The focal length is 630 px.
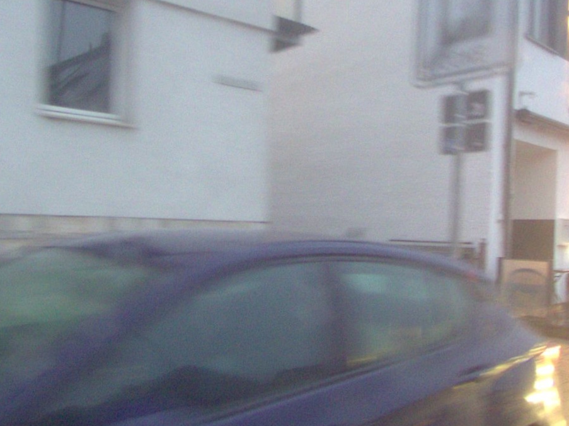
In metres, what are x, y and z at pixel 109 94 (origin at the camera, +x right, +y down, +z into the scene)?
(-1.67, -1.07, 5.84)

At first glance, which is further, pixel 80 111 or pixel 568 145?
pixel 568 145

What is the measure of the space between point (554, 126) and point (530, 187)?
4.63 ft

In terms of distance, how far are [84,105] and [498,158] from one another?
6.76 m

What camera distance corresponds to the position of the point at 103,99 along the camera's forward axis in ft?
18.1

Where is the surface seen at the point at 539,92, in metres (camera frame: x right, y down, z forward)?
(4.29, -1.95, 11.13)

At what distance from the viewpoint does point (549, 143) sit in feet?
38.2

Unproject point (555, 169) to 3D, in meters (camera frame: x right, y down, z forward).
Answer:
(4.95, -0.75, 12.04)

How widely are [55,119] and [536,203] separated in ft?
31.9

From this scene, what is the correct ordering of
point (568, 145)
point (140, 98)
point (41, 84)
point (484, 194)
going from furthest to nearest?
point (568, 145), point (484, 194), point (140, 98), point (41, 84)

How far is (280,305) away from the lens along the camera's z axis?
3.74 m

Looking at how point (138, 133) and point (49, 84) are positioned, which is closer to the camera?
point (49, 84)

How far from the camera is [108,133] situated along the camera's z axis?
5.44 m

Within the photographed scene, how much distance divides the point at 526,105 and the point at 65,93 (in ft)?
24.9

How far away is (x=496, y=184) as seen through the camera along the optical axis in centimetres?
1003

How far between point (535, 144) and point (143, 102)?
27.7ft

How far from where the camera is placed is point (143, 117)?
224 inches

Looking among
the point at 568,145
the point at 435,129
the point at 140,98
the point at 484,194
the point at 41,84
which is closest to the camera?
the point at 41,84

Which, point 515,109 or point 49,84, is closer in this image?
point 49,84

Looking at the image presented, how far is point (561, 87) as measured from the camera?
11.9 metres

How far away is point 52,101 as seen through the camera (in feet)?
17.4

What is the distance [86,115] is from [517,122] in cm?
746

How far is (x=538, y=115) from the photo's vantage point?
1072cm
